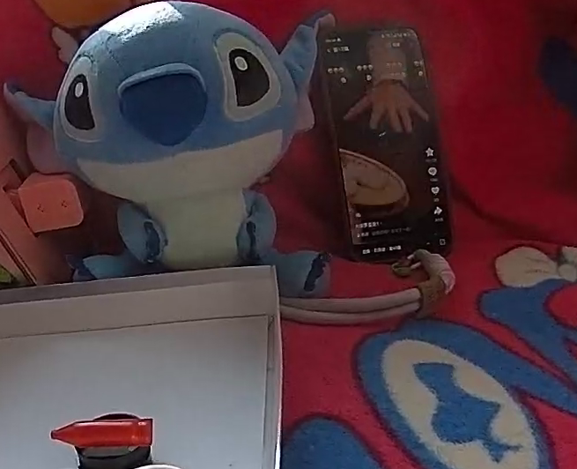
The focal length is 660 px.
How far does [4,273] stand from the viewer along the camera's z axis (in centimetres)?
38.9

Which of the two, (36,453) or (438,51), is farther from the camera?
(438,51)

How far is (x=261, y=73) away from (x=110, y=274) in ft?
0.49

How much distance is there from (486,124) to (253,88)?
191 millimetres

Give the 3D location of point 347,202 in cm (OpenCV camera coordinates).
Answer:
(4.1, -2.3, 45.4)

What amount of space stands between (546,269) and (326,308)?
155 millimetres

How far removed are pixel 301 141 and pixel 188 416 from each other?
22.1 cm

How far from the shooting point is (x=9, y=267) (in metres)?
0.38

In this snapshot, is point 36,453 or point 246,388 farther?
point 246,388

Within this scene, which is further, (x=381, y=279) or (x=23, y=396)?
(x=381, y=279)

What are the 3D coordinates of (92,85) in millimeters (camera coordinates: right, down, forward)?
(-107, -86, 355)

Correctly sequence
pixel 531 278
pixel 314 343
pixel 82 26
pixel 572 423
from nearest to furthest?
1. pixel 572 423
2. pixel 314 343
3. pixel 531 278
4. pixel 82 26

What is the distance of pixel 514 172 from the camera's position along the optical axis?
46.7 cm

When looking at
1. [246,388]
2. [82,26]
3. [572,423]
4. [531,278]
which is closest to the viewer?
[572,423]

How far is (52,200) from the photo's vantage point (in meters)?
0.40

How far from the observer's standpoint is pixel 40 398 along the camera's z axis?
0.33 m

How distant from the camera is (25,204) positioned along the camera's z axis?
402 millimetres

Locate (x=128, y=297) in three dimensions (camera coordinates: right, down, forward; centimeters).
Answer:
(-9.5, 3.7, 38.1)

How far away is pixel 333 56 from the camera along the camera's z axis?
1.481 ft

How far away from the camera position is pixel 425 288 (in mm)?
372

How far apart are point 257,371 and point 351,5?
0.27m

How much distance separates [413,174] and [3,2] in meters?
0.32

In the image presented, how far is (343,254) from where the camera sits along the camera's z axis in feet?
1.52
